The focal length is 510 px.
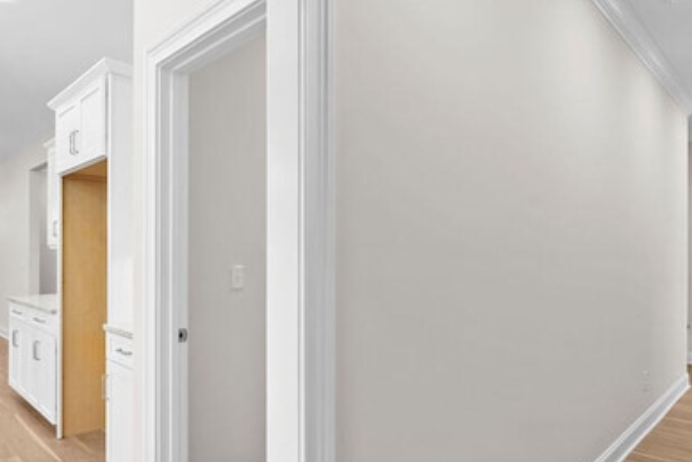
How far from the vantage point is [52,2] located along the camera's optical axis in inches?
148

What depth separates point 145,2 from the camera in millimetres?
2206

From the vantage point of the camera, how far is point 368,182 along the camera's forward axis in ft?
4.36

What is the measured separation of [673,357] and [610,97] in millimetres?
2439

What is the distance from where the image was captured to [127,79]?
113 inches

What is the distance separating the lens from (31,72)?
4923mm

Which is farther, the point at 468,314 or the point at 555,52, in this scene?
the point at 555,52

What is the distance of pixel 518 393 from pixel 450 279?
0.67 m

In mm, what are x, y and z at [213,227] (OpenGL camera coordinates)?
(-609, 13, -2353)

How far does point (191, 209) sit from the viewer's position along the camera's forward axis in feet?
7.47

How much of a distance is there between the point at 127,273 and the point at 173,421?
96cm

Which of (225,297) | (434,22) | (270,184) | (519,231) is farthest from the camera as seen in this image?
(225,297)

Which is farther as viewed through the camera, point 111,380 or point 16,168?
point 16,168

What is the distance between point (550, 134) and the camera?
2213mm

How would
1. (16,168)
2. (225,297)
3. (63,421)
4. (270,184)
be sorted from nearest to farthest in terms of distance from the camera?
(270,184) < (225,297) < (63,421) < (16,168)

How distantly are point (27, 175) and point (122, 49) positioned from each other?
3981 millimetres

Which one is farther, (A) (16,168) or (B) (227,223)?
(A) (16,168)

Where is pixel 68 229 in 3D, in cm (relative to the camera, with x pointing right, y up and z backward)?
(-180, 1, -333)

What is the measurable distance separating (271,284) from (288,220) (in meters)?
0.16

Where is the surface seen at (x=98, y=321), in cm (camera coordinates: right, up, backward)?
(-165, -61, -341)

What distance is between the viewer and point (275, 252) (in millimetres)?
1225

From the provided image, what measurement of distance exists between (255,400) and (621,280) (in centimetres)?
216

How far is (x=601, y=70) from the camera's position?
9.02 ft
